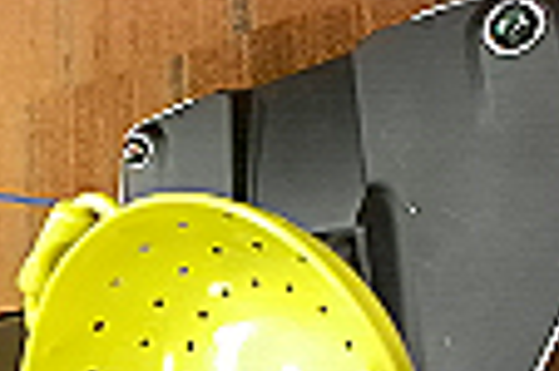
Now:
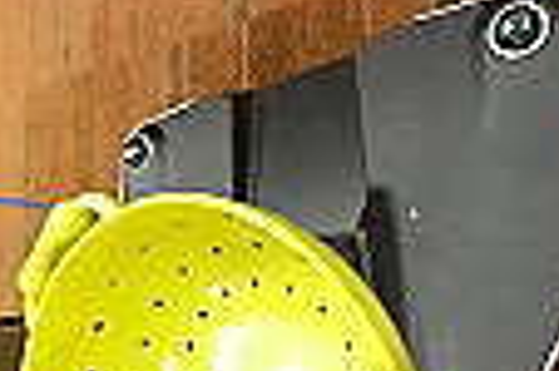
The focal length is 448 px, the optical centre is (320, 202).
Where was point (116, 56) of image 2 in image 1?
[116, 67]
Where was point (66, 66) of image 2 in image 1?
[67, 76]
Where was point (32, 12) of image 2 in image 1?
[32, 21]
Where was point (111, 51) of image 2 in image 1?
[111, 62]
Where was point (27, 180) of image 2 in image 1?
[28, 187]
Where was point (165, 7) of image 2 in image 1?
[166, 17]
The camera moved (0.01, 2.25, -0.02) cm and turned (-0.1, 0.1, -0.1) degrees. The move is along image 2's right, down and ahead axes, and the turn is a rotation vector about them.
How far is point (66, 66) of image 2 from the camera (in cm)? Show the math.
In image 1: (67, 76)
Lens distortion: small
Without the rotation = (67, 76) rotated by (0.1, -0.1, 0.1) degrees = (66, 75)
Disparity in y = 75 - 66 = 9 px, too small to triangulate
Depth ≈ 123.4 cm
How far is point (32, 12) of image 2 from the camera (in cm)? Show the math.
In image 1: (32, 21)
Lens distortion: small
Without the rotation = (32, 21) rotated by (0.1, -0.1, 0.1) degrees = (31, 19)
Disparity in y = 19 - 12 = 7 px, too small to triangulate
Depth ≈ 132.4 cm
